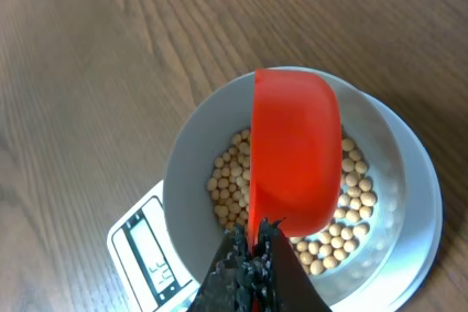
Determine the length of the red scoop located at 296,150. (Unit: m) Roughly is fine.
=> I'd guess 0.06 m.
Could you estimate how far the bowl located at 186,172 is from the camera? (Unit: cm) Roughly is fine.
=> 20 cm, roughly.
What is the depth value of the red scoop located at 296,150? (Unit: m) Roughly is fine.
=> Somewhere near 0.12 m.
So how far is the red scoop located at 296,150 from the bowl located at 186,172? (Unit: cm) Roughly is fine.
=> About 10 cm.
